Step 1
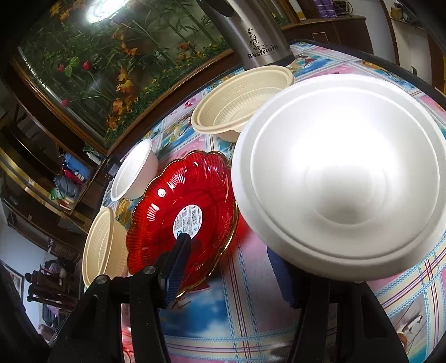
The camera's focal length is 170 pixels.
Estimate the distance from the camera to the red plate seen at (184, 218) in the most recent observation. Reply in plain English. About 18.8 cm from the camera.
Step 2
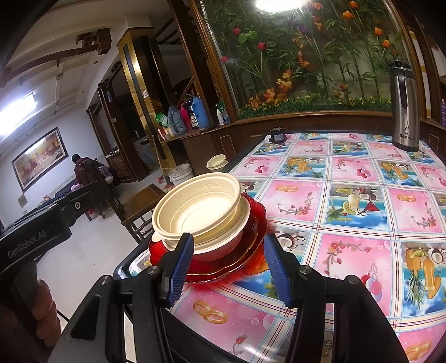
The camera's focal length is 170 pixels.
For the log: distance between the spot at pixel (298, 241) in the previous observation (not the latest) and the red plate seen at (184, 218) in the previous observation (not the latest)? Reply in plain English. About 14.3 cm.
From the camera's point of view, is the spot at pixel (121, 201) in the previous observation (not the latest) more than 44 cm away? No
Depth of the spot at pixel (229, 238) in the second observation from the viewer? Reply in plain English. It's about 21.1 cm away.
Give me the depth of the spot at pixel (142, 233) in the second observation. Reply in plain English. Estimated at 153.3 cm.
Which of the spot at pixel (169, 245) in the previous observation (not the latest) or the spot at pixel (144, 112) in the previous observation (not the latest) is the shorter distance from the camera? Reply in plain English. Looks like the spot at pixel (169, 245) in the previous observation (not the latest).
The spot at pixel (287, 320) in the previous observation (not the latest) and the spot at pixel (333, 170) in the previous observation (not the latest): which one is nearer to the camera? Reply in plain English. The spot at pixel (287, 320) in the previous observation (not the latest) is nearer.
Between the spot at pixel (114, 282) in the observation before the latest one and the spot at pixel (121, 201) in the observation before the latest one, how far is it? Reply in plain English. 32.0 cm
